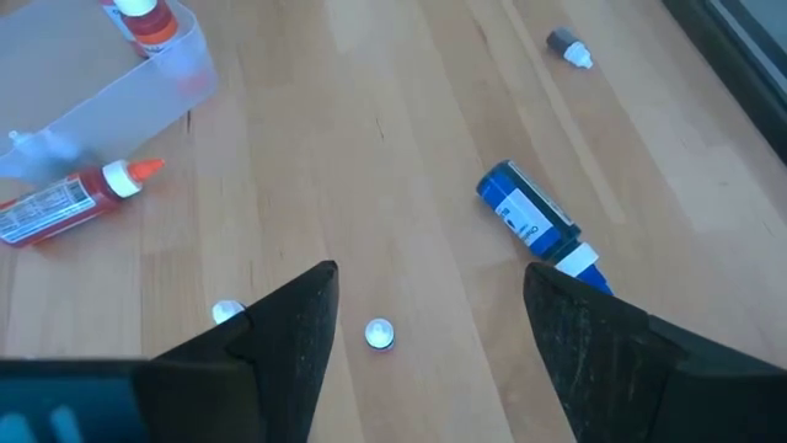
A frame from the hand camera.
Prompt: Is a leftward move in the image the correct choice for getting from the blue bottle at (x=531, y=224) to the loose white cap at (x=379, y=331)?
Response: Yes.

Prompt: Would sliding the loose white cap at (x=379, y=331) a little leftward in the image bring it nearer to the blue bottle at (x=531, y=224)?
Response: No.

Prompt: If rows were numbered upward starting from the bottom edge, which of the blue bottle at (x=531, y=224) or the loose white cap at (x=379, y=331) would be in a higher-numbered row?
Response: The blue bottle.

